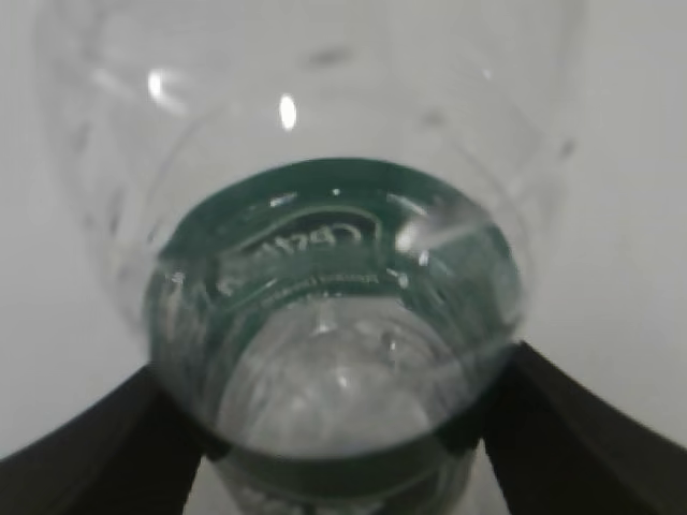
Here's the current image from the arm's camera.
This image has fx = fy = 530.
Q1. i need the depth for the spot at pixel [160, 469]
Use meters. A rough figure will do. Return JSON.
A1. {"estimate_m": 0.09}

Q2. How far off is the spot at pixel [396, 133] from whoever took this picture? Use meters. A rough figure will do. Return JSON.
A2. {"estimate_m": 0.27}

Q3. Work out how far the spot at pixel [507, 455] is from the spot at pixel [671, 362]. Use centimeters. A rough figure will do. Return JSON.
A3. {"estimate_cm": 10}

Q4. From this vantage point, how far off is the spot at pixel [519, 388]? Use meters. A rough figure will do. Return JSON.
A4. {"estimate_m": 0.10}

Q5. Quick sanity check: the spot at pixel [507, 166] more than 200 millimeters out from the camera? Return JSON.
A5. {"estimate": true}

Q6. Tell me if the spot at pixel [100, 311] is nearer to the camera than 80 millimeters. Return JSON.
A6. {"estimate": false}

